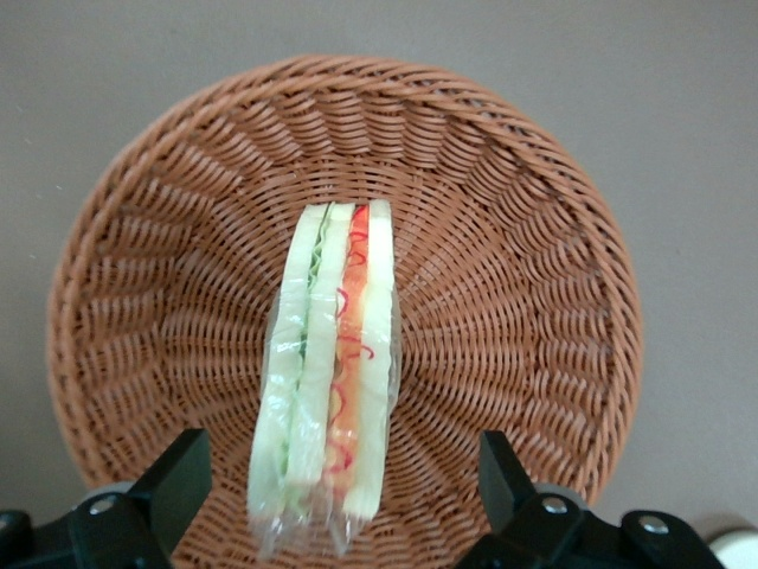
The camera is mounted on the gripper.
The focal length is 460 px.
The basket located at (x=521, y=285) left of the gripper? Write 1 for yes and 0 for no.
0

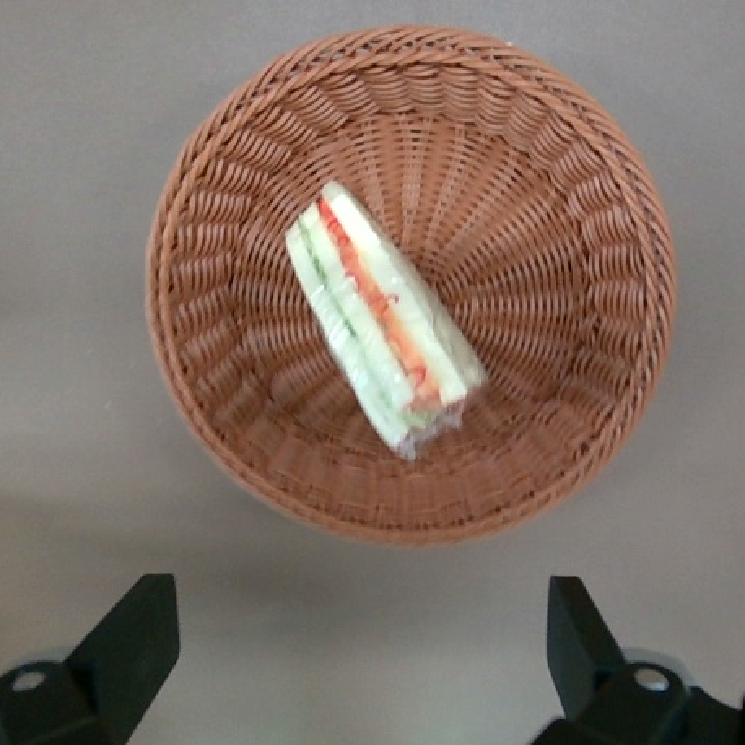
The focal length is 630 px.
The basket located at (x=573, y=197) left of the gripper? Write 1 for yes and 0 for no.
0

